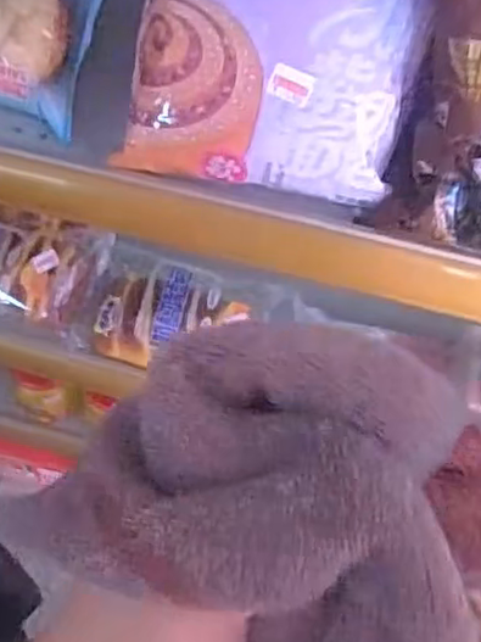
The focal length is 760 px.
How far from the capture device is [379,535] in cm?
16.2

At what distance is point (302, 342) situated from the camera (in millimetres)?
182

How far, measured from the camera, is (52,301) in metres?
0.713

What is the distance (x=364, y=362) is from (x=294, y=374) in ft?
0.054

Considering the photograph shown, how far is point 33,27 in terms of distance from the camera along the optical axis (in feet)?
1.578

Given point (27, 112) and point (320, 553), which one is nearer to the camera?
point (320, 553)

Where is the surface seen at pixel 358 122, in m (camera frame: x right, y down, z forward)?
(0.060, -0.103, 0.436)

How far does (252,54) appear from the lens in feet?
1.412

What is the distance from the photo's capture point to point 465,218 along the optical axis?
433mm

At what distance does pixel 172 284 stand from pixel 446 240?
12.64 inches

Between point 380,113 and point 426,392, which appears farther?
point 380,113

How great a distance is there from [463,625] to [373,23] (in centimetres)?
34.1

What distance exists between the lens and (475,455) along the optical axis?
0.185 meters

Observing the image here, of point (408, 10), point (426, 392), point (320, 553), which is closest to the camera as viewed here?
point (320, 553)

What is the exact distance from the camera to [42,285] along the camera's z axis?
2.312 ft

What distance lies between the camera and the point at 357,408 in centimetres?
18.1

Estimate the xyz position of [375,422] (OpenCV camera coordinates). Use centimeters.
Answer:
(3.1, 2.4, 18.1)

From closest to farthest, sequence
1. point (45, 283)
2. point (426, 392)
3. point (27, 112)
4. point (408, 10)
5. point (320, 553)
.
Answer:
point (320, 553) → point (426, 392) → point (408, 10) → point (27, 112) → point (45, 283)

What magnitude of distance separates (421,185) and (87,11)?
23.0 centimetres

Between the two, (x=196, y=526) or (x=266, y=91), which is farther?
(x=266, y=91)

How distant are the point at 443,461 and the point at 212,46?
0.312 metres

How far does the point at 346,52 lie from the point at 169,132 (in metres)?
0.102

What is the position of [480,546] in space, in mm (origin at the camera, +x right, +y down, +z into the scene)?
(55, 53, 181)
